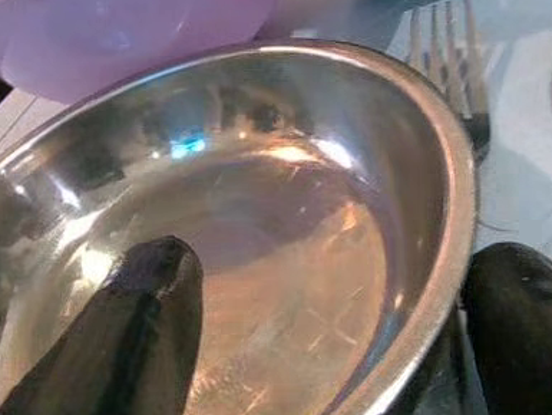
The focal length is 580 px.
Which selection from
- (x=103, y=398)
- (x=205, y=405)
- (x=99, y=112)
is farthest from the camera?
(x=99, y=112)

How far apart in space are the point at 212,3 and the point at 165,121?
0.129 ft

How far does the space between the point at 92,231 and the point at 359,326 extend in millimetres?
99

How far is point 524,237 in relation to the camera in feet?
0.426

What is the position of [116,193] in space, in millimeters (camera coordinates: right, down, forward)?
(-52, -5, 190)

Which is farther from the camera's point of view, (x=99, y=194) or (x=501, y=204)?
(x=99, y=194)

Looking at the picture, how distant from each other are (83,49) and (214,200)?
0.059m

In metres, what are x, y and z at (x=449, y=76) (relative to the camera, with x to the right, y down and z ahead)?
(0.050, -0.037, 0.167)

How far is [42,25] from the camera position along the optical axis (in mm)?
167

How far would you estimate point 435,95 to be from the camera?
12.8cm

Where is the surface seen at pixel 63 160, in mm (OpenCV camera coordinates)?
(-67, -15, 186)

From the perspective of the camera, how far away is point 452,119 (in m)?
0.122

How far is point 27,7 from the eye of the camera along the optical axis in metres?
0.162

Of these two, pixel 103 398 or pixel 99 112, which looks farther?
pixel 99 112

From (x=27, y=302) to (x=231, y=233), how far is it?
0.213 ft

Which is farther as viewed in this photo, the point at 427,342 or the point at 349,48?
the point at 349,48

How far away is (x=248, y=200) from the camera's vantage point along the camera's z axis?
17.1 cm

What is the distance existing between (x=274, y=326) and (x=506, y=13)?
141 mm

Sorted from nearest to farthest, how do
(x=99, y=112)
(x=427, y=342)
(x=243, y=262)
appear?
(x=427, y=342) < (x=243, y=262) < (x=99, y=112)

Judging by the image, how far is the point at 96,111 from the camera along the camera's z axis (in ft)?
0.605

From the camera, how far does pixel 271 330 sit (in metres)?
0.135

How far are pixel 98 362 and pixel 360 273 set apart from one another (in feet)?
0.268

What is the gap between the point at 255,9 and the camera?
20.2cm
